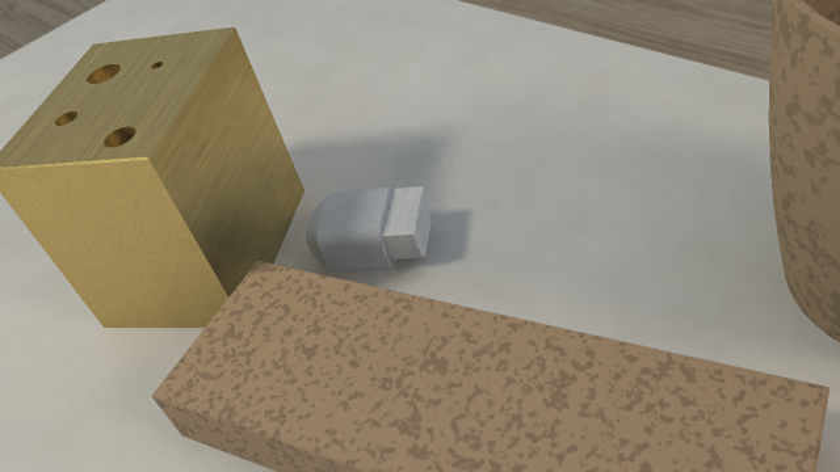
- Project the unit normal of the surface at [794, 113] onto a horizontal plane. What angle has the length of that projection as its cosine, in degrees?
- 2°
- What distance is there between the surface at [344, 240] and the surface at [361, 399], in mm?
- 68 millimetres
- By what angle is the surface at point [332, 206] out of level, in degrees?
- 1°
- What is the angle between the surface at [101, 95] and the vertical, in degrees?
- 90°
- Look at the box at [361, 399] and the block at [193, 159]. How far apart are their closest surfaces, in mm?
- 6 millimetres
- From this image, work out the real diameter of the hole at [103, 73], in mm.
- 11 millimetres
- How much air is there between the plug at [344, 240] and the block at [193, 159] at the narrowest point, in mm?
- 17 millimetres
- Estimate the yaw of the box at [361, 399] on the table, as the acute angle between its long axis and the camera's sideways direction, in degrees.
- 26°
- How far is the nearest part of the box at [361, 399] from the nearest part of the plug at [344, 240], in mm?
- 15 millimetres
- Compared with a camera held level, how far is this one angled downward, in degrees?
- 42°
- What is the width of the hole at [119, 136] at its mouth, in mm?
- 10 millimetres
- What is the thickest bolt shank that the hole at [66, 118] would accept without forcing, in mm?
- 7 millimetres
